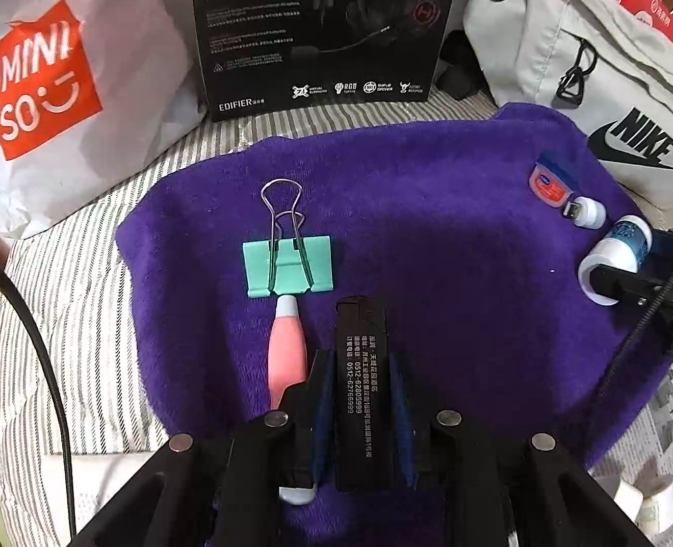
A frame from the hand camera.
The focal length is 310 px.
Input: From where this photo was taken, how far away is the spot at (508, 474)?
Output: approx. 55 mm
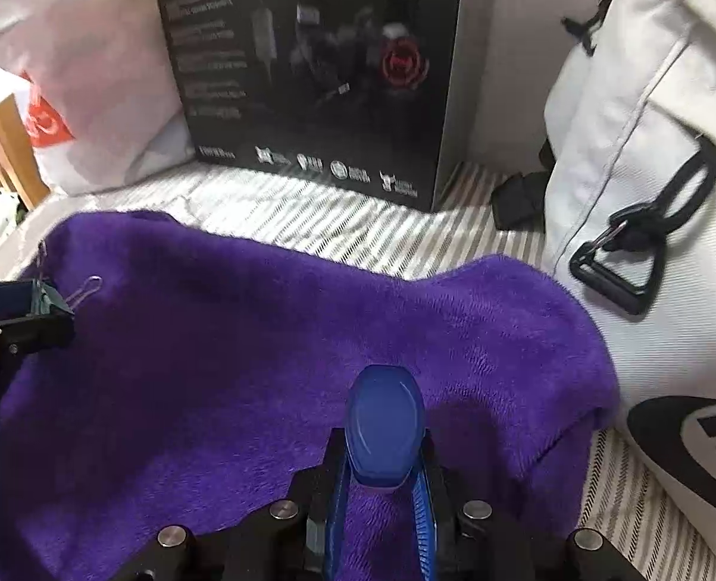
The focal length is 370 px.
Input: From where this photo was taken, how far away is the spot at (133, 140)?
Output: approx. 252 mm
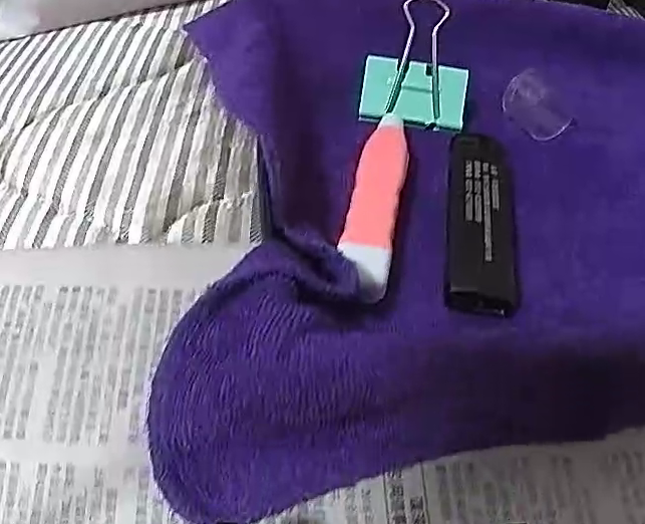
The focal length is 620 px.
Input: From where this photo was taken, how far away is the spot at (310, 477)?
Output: approx. 139 mm
